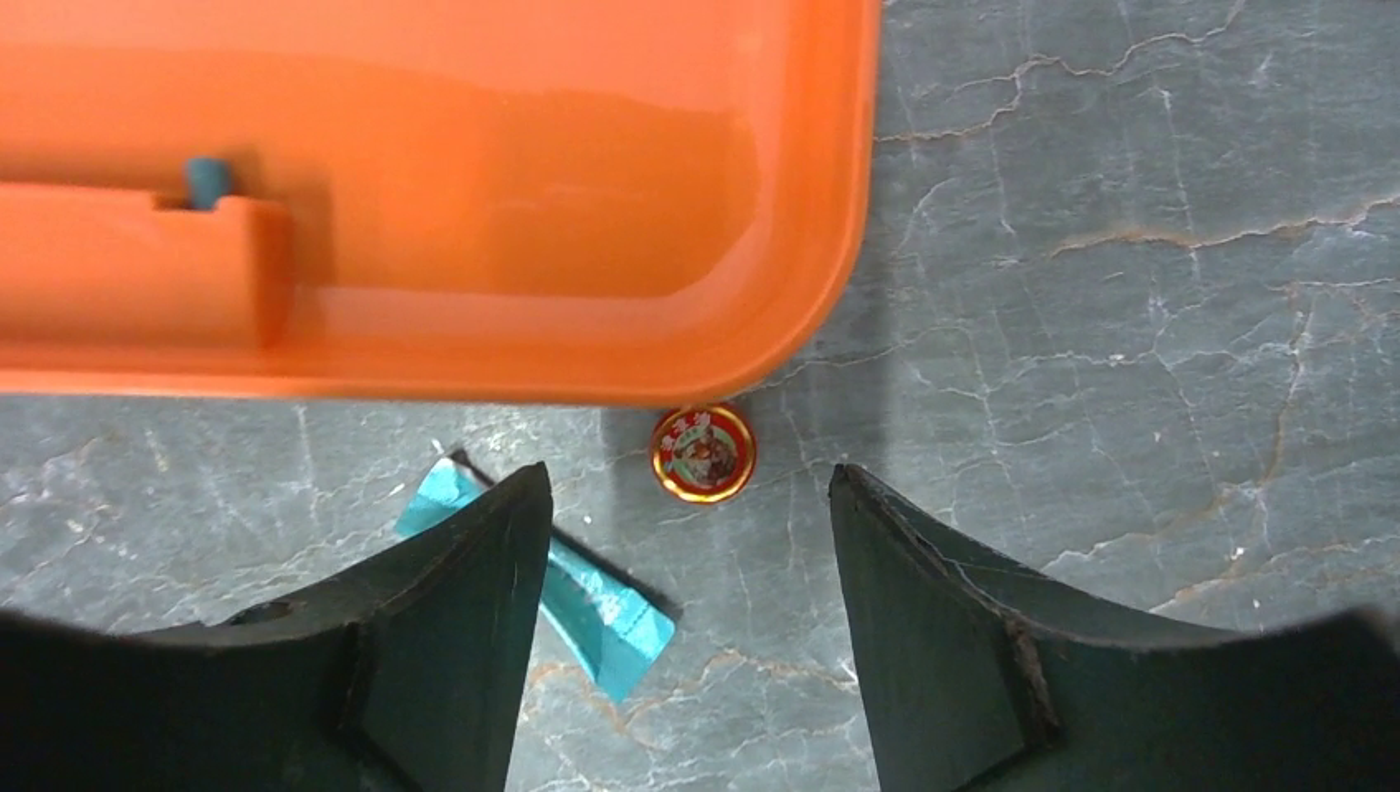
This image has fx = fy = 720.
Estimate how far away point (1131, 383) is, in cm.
17.0
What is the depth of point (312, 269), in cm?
9.5
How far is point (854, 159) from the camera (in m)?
0.081
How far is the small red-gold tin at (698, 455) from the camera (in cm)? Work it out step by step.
Real span ≈ 2.6 cm
Edges: (651, 463), (755, 447)
Apparent span = √((755 − 651)² + (463 − 447)²) = 105 px
Depth = focal length × real span ÷ apparent span = 720 × 2.6 ÷ 105 = 17.8 cm
